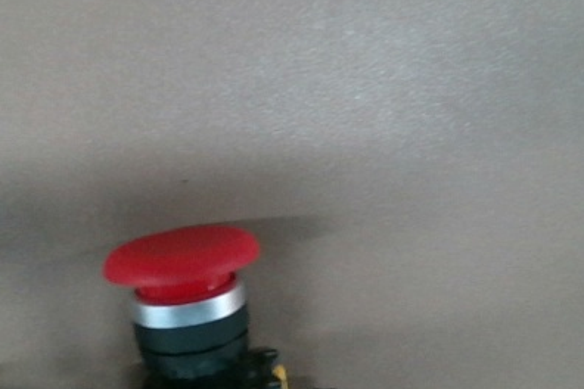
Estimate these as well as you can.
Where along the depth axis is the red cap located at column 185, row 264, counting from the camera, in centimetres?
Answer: about 13.6 centimetres
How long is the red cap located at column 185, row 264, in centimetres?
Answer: about 3.8 centimetres
